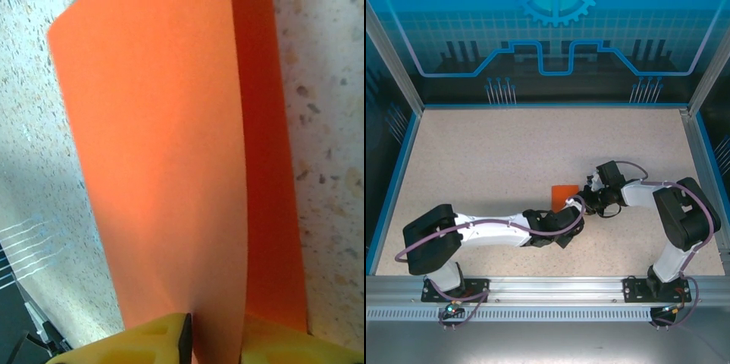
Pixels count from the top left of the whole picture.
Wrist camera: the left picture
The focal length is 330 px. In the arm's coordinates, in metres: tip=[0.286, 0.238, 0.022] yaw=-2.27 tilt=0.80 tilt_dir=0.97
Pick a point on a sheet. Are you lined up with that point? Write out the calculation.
Sheet: at (169, 169)
Spot straight below the gripper: (209, 328)
Offset right in the picture ≈ -0.024 m
Offset up in the picture ≈ 0.038 m
Picture right, in the arm's axes = (cos(yaw), sin(yaw)) = (cos(-2.27), sin(-2.27)) = (-0.644, -0.765)
Picture up, in the arm's axes = (-sin(yaw), cos(yaw)) = (0.765, -0.644)
Move = offset right × picture right + offset up × picture up = -0.024 × (-0.644, -0.765) + 0.038 × (0.765, -0.644) = (0.045, -0.006) m
New position = tip + move = (0.286, 0.238) + (0.045, -0.006) = (0.331, 0.232) m
Distance to move = √(0.045² + (-0.006)²) = 0.045 m
Lined up (within 0.02 m)? 0.045 ≥ 0.02, so no
